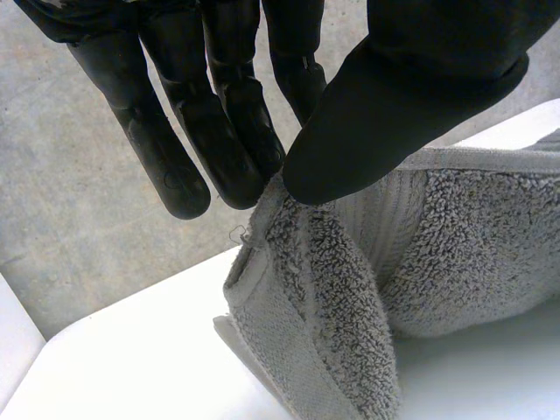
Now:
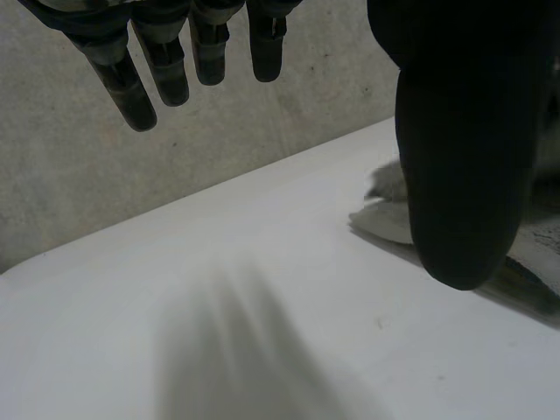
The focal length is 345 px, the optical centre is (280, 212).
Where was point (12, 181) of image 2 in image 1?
[60, 243]
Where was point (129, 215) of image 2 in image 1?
[173, 271]
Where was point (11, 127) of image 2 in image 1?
[61, 189]
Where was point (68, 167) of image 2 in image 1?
[114, 226]
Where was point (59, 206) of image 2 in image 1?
[104, 266]
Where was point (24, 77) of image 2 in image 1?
[74, 140]
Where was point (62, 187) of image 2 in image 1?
[108, 246]
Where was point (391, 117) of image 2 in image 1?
hidden
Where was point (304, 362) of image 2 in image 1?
out of view
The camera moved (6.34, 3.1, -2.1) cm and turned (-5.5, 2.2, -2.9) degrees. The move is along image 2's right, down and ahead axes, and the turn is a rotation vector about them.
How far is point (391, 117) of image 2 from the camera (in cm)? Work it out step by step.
In image 1: hidden, so can't triangulate
Estimated depth ≈ 78.0 cm
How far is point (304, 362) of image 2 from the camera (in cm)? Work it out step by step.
In image 1: out of view, so can't triangulate
Estimated depth ≈ 20.8 cm
